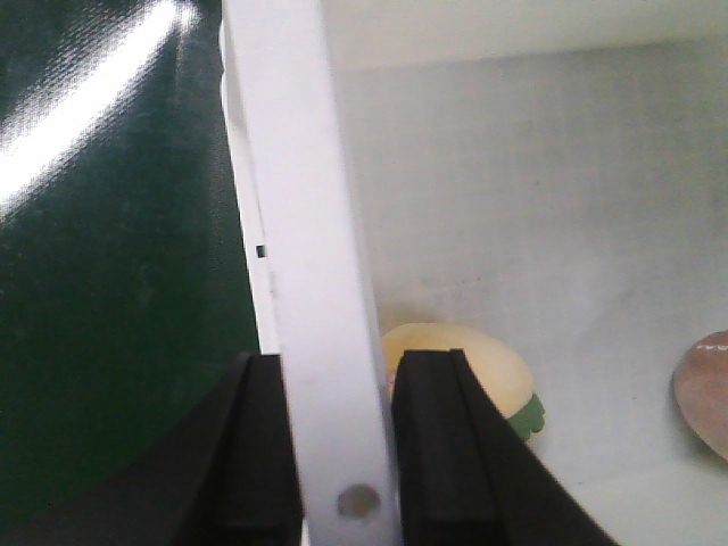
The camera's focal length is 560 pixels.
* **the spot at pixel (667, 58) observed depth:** 356 mm
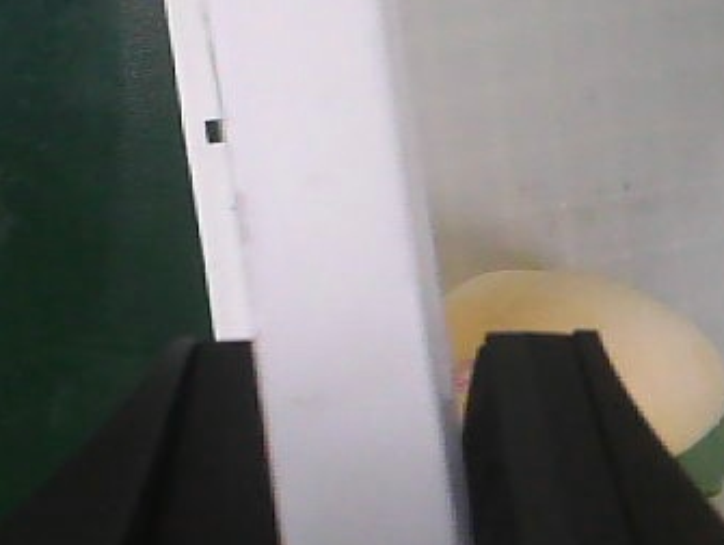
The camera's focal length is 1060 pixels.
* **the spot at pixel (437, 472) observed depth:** 83 mm
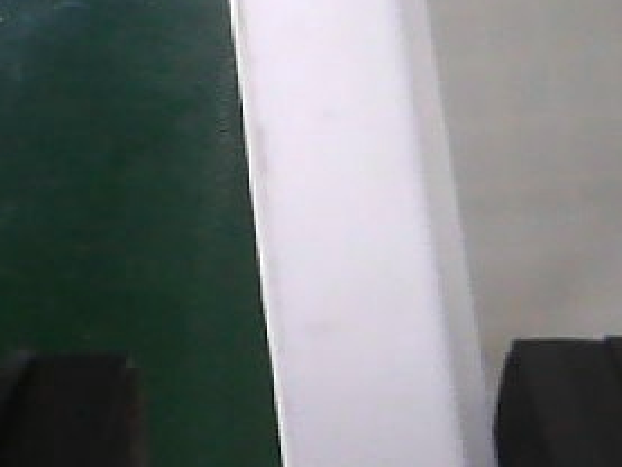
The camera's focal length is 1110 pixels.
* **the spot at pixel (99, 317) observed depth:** 321 mm
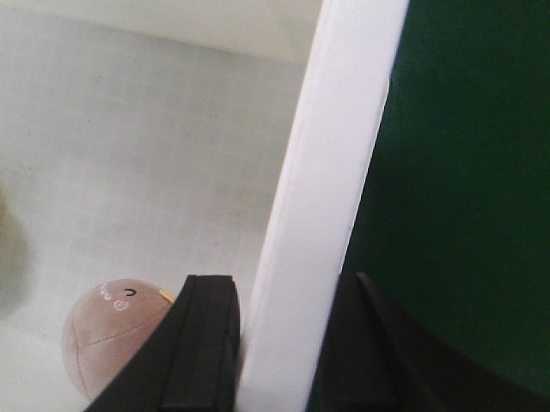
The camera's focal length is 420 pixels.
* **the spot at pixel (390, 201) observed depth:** 305 mm
